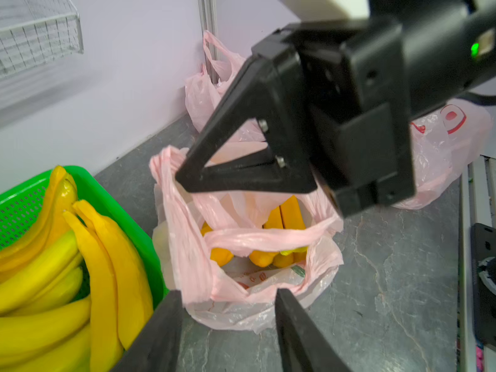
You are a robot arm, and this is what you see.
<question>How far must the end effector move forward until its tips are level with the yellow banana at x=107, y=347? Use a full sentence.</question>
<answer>Along the gripper's pointing direction, the yellow banana at x=107, y=347 lies ahead of the fingertips by 1.7 inches.</answer>
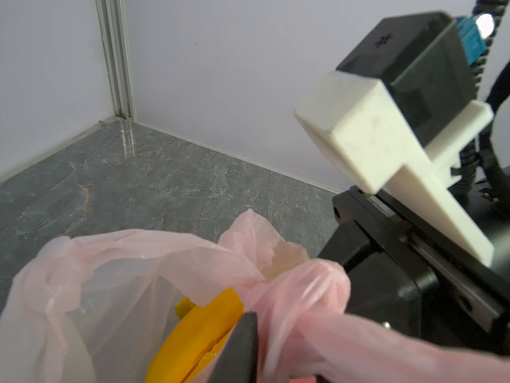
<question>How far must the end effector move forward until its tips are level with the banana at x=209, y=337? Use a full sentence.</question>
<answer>Along the gripper's pointing direction, the banana at x=209, y=337 lies ahead of the fingertips by 2.3 inches.</answer>
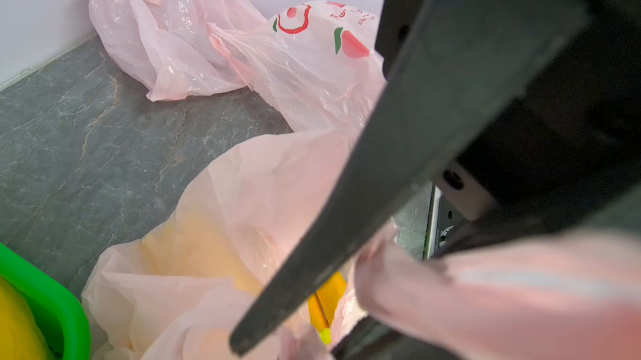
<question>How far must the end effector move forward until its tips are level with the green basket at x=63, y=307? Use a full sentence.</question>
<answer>Along the gripper's pointing direction, the green basket at x=63, y=307 lies ahead of the fingertips by 3.9 inches.</answer>
